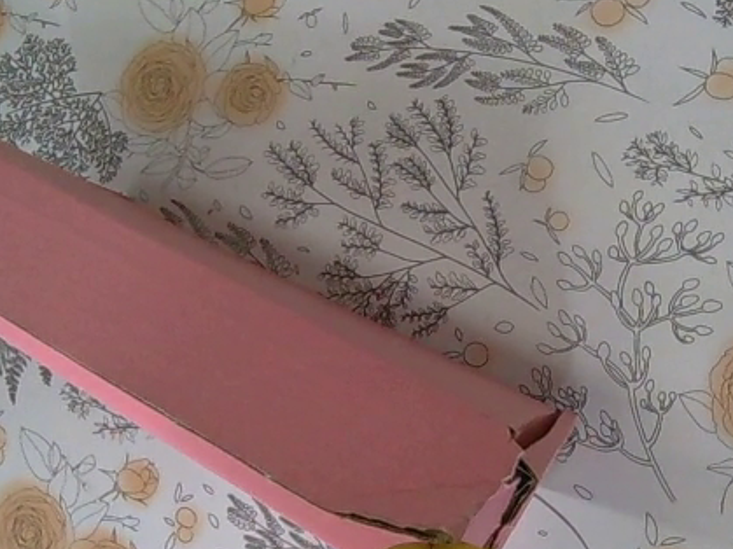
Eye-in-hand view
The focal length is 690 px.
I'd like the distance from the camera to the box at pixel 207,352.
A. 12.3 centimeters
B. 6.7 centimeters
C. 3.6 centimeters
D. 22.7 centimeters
A
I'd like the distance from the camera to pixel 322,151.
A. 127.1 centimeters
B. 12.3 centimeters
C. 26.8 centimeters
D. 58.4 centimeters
C
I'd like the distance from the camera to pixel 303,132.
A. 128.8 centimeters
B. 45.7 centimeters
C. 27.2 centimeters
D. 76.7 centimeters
C
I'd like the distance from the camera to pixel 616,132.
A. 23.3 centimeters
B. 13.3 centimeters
A
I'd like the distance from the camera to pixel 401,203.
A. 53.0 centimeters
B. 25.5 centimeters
B
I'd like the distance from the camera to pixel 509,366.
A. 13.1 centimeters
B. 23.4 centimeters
B
